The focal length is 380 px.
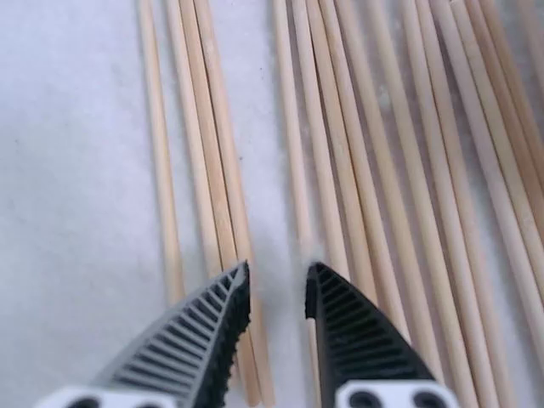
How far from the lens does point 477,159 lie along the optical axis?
0.468 ft

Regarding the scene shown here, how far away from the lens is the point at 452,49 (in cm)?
14.8

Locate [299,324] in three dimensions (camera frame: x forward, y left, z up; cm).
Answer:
(13.7, -1.0, -4.2)

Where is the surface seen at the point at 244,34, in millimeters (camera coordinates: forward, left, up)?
(157, 12, 70)

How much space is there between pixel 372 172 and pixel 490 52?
65 millimetres

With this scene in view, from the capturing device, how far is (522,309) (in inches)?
5.22

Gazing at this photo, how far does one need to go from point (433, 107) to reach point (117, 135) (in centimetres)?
12.3

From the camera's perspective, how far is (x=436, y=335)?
0.13m

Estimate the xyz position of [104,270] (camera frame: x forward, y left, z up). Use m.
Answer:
(0.146, 0.063, -0.025)

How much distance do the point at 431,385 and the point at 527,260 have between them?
0.262ft

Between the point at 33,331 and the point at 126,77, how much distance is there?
105 millimetres

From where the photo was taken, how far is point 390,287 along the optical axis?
13.4 cm

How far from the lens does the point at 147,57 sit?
15.9 centimetres

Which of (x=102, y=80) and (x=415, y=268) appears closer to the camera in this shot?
(x=415, y=268)

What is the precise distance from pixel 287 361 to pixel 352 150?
80 mm

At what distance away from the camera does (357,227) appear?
140 millimetres

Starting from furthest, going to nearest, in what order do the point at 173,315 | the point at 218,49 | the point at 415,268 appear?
the point at 218,49 > the point at 415,268 > the point at 173,315

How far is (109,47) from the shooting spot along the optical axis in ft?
0.53

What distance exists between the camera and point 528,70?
0.15 m

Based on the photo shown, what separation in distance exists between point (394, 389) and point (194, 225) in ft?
0.31

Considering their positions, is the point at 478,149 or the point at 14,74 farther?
the point at 14,74

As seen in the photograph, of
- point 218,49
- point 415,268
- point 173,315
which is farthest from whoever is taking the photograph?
point 218,49
